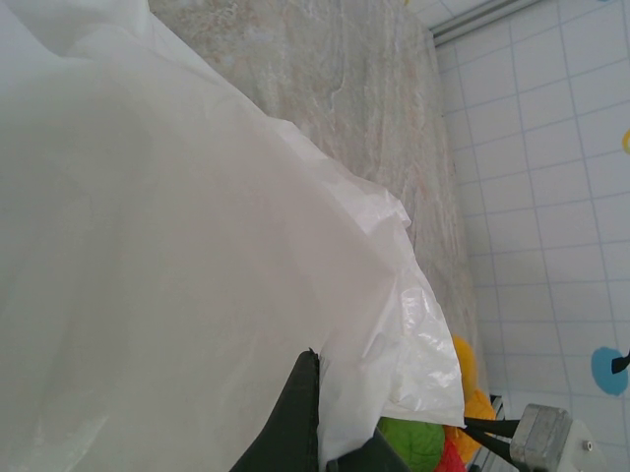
**how far away is the surface at 346,75 from the camera in this shot
1. 8 in 2. 72 in 3. 17 in 4. 35 in**
3. 17 in

**How far back from the lens is the surface at 88,348?
1. 4 in 2. 8 in**
2. 8 in

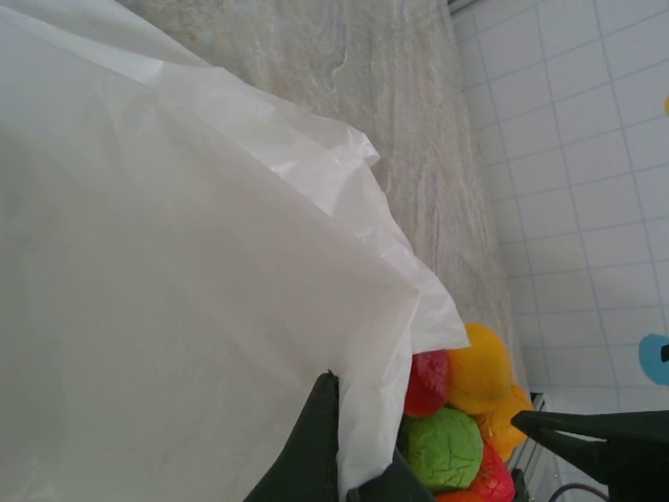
**how far away is the surface at 427,124 from the camera in this shot
1. 21 in 2. 188 in 3. 90 in 4. 43 in**
1. 21 in

**How far back from the lens is the surface at 65,106?
1. 8 in 2. 12 in**
1. 8 in

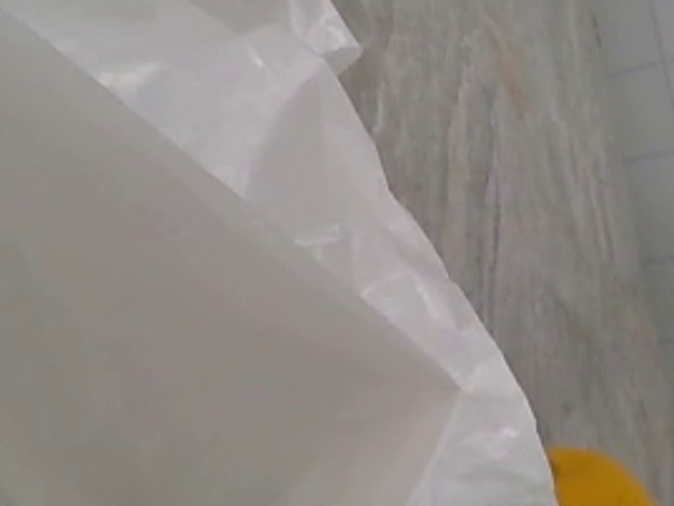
**how far away is the surface at 392,53 from the camera in this shot
1. 35 in 2. 68 in 3. 18 in 4. 9 in**
3. 18 in

**How far back from the lens is the surface at 567,16?
1. 176 in 2. 49 in 3. 93 in 4. 26 in**
4. 26 in

